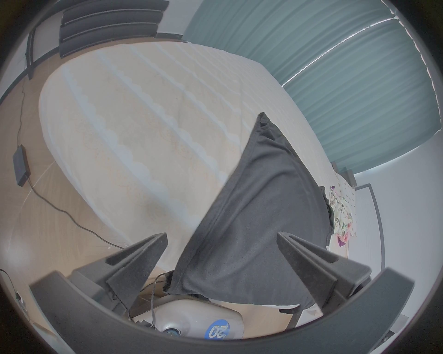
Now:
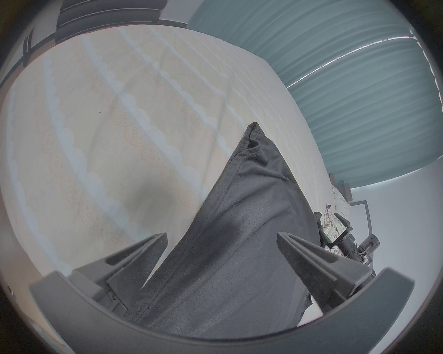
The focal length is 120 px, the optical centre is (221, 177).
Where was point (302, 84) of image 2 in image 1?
[296, 81]
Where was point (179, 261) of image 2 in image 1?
[236, 184]
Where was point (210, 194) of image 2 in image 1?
[245, 149]
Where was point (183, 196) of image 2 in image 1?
[232, 148]
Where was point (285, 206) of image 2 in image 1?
[292, 170]
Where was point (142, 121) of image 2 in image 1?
[203, 108]
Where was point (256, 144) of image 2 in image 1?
[265, 124]
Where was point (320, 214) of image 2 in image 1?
[324, 188]
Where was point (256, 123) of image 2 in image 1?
[263, 112]
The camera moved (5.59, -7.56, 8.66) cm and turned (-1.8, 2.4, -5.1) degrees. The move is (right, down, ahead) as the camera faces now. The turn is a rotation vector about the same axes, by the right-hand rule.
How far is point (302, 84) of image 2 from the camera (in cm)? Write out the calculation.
Same point in image 1: (296, 81)
Lens distortion: too large to triangulate
Depth by eye ≈ 94.5 cm
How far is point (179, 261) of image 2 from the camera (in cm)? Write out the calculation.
Same point in image 1: (236, 184)
Lens distortion: too large to triangulate
Depth by eye ≈ 9.8 cm
